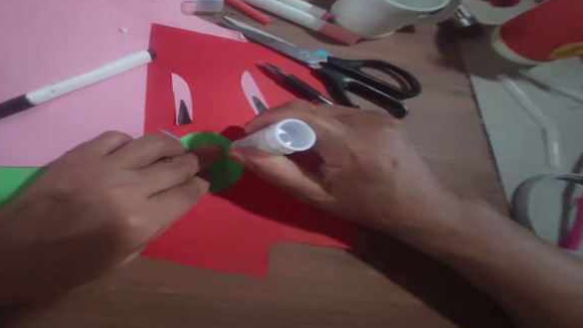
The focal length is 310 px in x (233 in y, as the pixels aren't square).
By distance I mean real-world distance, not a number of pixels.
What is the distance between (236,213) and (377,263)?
104mm

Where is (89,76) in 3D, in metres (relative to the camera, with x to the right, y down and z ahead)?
(-0.130, -0.073, 0.174)

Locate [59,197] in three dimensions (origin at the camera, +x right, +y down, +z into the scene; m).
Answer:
(-0.104, 0.025, 0.130)

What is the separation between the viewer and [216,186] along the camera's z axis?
219 mm

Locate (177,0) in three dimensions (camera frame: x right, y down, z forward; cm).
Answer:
(-8.4, -17.5, 21.6)

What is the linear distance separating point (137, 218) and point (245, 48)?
0.185 meters

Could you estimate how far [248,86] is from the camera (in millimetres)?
233

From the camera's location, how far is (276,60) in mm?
246

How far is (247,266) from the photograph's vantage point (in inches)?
8.57

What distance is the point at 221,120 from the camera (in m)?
0.223

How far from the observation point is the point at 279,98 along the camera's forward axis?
243mm

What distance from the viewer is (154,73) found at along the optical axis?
0.203 metres

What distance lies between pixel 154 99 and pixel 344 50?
17.1 cm

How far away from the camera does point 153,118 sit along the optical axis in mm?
201

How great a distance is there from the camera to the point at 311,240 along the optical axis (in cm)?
23.7
